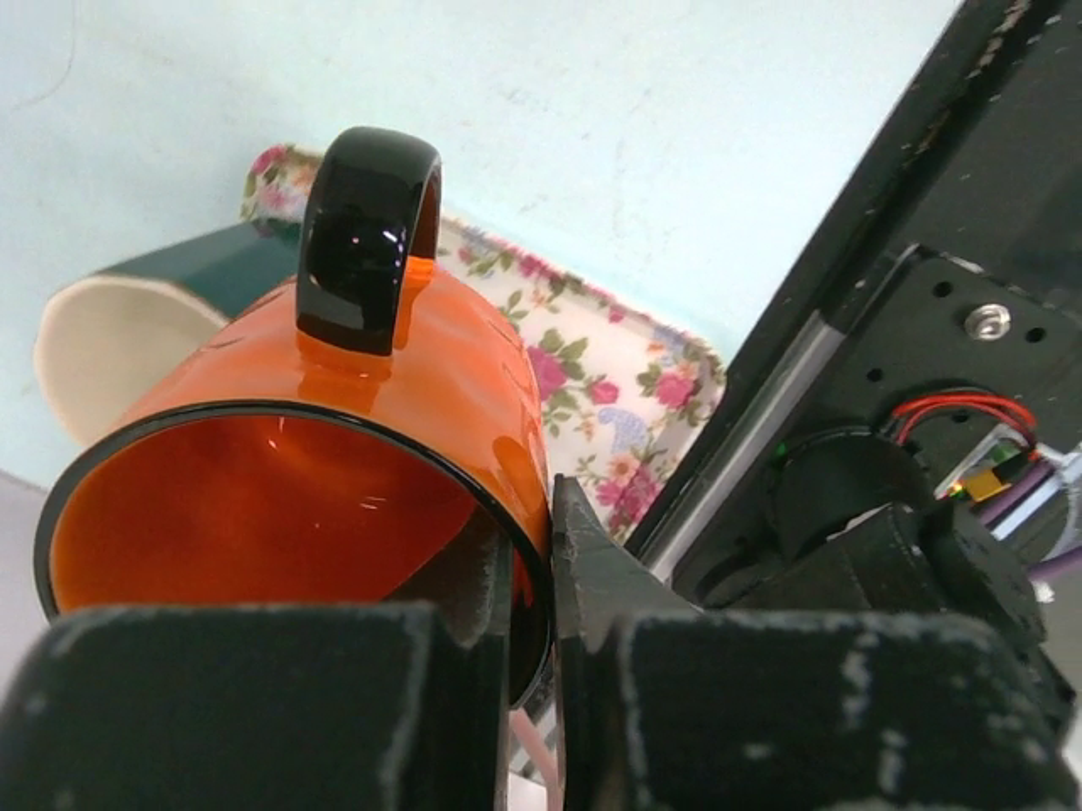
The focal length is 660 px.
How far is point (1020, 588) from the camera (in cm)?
19.7
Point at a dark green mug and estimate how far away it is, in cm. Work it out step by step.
Position in the image: (122, 325)
Opposite edges: (44, 394), (243, 224)
Size in pixels = √((243 − 44)² + (394 − 224)²) = 262 px
Real size ≈ 8.4 cm
Distance = focal length × real size ÷ size in pixels = 660 × 8.4 ÷ 262 = 21.2 cm
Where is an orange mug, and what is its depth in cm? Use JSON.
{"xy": [359, 418], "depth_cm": 10.0}
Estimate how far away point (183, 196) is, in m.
0.290
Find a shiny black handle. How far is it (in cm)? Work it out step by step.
Position in the image: (374, 203)
Opposite edges: (347, 349), (390, 132)
Size in pixels = √((390 − 347)² + (349 − 132)²) = 221 px
Real size ≈ 3.5 cm
Distance = focal length × real size ÷ size in pixels = 660 × 3.5 ÷ 221 = 10.5 cm
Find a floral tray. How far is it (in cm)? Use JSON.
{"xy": [629, 384], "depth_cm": 29.2}
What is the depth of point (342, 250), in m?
0.096
